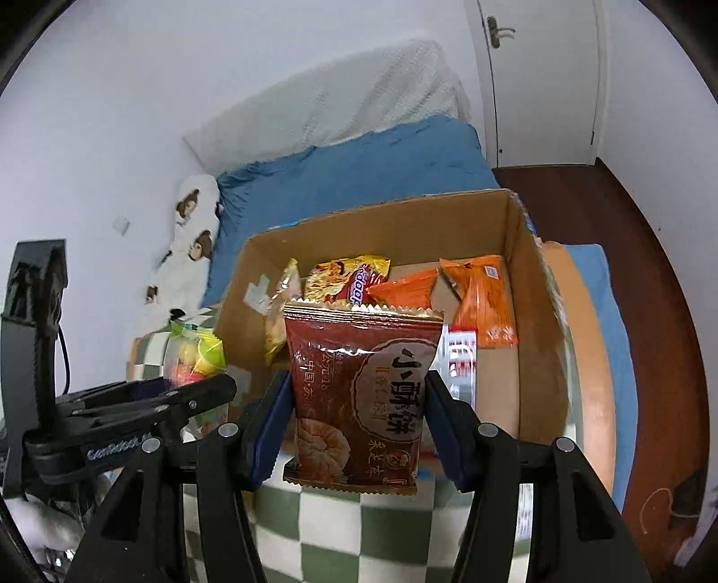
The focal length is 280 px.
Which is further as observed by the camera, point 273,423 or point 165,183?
point 165,183

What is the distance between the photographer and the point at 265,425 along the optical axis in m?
0.078

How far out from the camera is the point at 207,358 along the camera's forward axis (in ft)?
0.529

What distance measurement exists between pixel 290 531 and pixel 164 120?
6.027ft

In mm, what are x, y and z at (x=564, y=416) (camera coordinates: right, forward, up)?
(139, 135, -76)

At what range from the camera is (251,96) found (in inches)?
41.74

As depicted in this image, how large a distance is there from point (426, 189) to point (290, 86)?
0.901 m

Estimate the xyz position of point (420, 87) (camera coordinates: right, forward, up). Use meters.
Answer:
(0.309, 1.015, 1.050)

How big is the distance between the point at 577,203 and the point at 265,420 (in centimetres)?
184.8

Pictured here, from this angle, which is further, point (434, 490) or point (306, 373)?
point (434, 490)

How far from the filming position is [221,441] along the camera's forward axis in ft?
0.217

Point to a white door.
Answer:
(543, 81)

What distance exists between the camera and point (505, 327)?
10.21 inches

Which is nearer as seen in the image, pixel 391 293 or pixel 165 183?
pixel 391 293

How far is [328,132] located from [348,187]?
0.503 meters

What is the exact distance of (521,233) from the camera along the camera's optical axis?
0.741 feet

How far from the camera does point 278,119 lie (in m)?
1.186

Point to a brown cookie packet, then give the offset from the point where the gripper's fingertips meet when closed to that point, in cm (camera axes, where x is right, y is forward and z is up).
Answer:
(359, 399), offset (0.0, -3.1, 0.1)

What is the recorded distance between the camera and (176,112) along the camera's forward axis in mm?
1046
